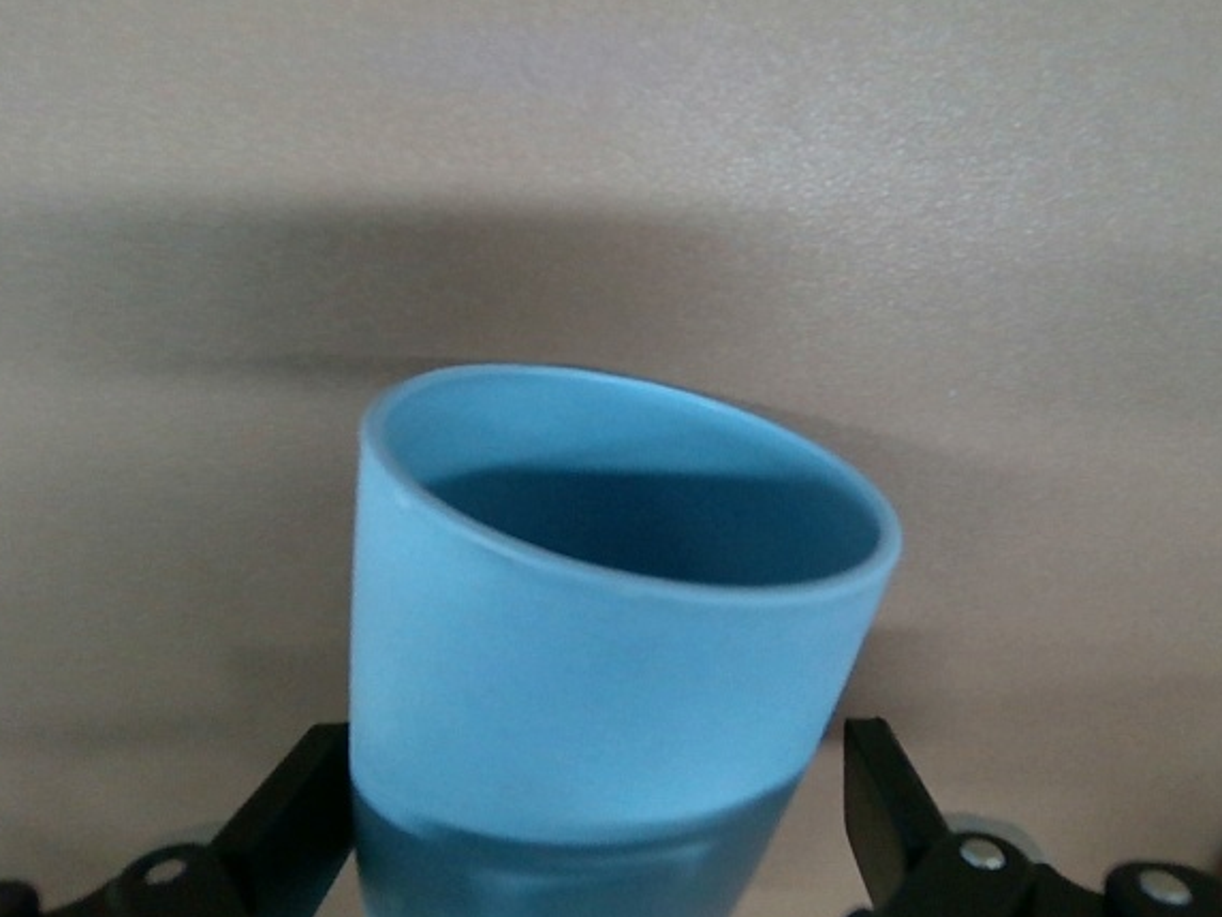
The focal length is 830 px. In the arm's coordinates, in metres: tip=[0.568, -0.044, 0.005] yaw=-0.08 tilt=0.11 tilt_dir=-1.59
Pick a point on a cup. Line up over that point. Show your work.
Cup: at (620, 580)
Spot straight below the gripper: (602, 732)
Offset right in the picture ≈ 0.006 m
Offset up in the picture ≈ 0.058 m
Picture right, in the arm's axes = (cos(yaw), sin(yaw)) = (cos(-0.08), sin(-0.08)) = (0.997, -0.080)
Picture up, in the arm's axes = (-sin(yaw), cos(yaw)) = (0.080, 0.997)
Move = offset right × picture right + offset up × picture up = 0.006 × (0.997, -0.080) + 0.058 × (0.080, 0.997) = (0.011, 0.057) m
New position = tip + move = (0.568, -0.044) + (0.011, 0.057) = (0.579, 0.013) m
Distance to move = √(0.011² + 0.057²) = 0.058 m
Already lined up (within 0.02 m)? 0.058 ≥ 0.02, so no
